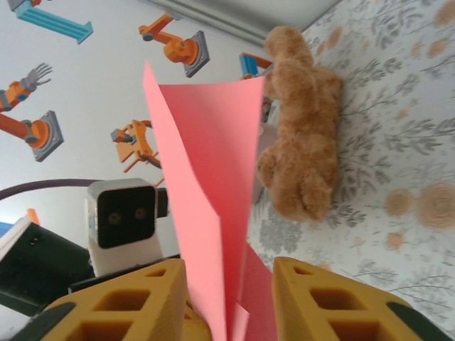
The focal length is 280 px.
Q1. Gripper needs to face the paper at column 206, row 123. What's the shift across and up/down, in inches?
A1. Approximately 0.4 in left and 1.3 in up.

Q2. How much distance separates the camera from the brown teddy bear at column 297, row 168, in inches?
A2. The depth is 13.5 in.

Q3. Which way to the brown teddy bear from the tool tip, left or right?
A3. I'd say right.

